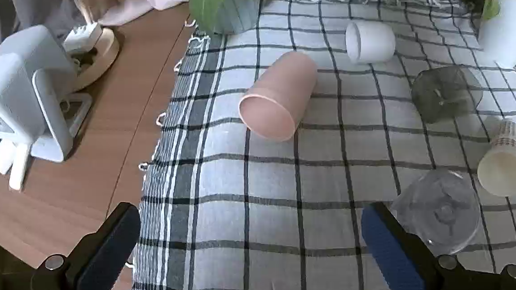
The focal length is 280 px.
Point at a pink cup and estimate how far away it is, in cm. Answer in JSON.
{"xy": [280, 96], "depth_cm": 28.9}
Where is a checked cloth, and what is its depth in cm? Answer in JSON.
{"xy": [249, 250], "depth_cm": 26.5}
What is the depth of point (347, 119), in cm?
34.2
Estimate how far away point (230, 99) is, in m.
0.385
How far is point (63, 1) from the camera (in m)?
0.582
